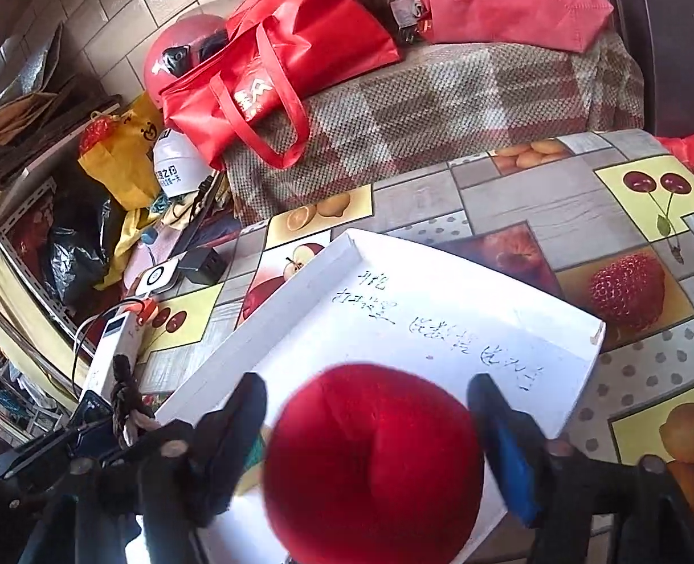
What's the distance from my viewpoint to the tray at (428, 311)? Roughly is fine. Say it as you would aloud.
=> Twenty-seven centimetres.
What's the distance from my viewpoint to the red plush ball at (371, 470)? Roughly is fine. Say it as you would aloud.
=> Eight centimetres.
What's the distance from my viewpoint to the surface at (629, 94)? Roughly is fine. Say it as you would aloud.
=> Thirty-four centimetres.
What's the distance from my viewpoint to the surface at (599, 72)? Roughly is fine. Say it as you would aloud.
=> Thirty-three centimetres.
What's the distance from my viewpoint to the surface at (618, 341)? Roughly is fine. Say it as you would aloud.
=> Nineteen centimetres.
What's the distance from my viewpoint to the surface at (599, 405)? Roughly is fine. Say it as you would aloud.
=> Seventeen centimetres.
